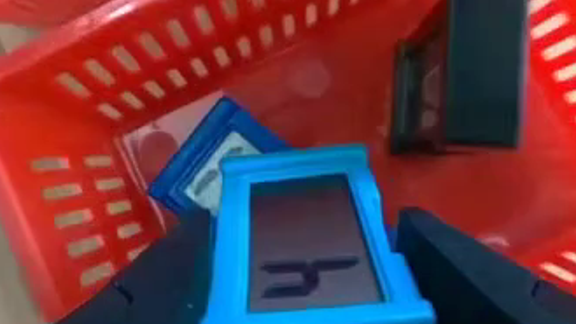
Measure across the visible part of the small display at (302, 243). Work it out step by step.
Physical span ≈ 2.0 cm
Opposite edges: (251, 248), (363, 238)
Span in pixels = √((363 - 251)² + (248 - 238)²) = 112 px
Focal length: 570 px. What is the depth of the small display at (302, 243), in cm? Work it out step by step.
Depth = focal length × physical span / span in pixels = 570 × 2.0 / 112 = 10.2 cm
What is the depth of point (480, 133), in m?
0.11
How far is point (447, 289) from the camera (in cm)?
8.0
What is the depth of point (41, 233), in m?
0.12
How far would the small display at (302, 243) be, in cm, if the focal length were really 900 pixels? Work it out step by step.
Depth = focal length × physical span / span in pixels = 900 × 2.0 / 112 = 16.1 cm
